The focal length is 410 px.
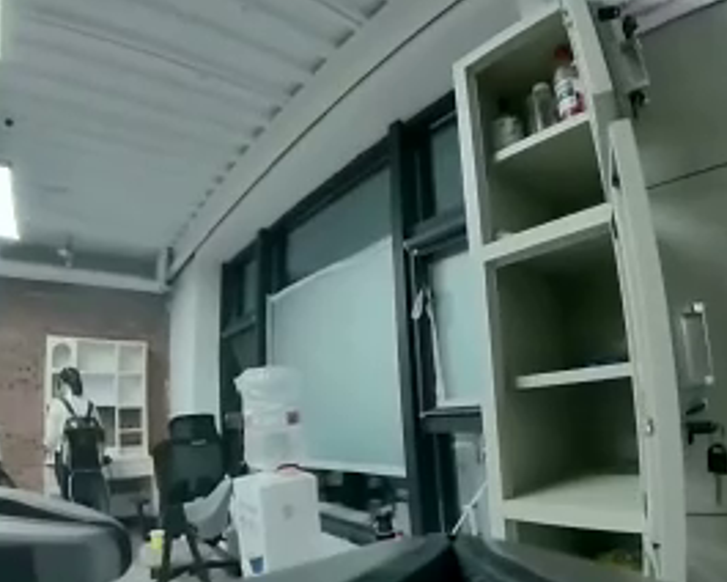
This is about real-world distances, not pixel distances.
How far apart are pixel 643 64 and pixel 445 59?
4.741 feet

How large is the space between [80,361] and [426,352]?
12.885 ft

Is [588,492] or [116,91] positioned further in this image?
[116,91]

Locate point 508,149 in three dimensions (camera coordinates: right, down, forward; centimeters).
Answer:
(27.9, -28.8, 77.6)

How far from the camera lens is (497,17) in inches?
59.53

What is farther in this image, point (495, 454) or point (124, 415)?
point (124, 415)

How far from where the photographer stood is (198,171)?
3173 mm

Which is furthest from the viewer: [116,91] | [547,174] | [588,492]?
[116,91]

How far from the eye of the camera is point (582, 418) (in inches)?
34.80

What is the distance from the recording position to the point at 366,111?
214.7 centimetres

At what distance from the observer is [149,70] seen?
2125 mm

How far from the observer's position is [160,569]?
1.73 meters

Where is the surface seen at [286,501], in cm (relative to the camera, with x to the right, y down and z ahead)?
(-35.6, 88.4, 166.3)

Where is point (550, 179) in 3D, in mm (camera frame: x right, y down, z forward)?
(405, -257, 850)

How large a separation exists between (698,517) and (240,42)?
8.220 ft

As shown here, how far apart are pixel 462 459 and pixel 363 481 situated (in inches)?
30.92

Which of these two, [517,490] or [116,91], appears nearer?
[517,490]

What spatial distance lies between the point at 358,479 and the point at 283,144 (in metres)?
2.07

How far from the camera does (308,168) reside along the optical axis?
2694 millimetres

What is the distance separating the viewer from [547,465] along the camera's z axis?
0.72 meters

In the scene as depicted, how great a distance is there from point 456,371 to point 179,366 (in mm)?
3419

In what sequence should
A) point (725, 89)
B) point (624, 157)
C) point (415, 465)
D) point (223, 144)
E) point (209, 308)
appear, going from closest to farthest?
point (624, 157) < point (725, 89) < point (415, 465) < point (223, 144) < point (209, 308)

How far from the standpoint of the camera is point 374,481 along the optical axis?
2.24 m
